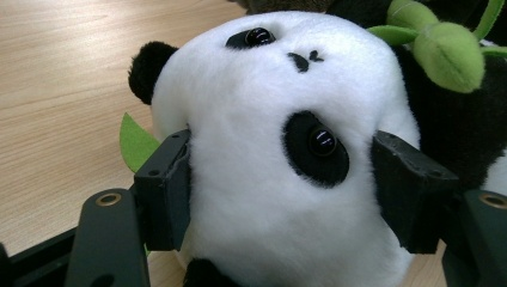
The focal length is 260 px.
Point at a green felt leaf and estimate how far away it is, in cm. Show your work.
Pixel: (136, 142)
Edges: (121, 153), (143, 128)
Apparent span = √((143 - 121)² + (153 - 128)²) = 33 px
Real span ≈ 1.9 cm
Depth = focal length · real span / apparent span = 260 · 1.9 / 33 = 15.0 cm
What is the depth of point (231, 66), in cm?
8.3
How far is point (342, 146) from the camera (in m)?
0.080
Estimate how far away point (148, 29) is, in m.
0.220
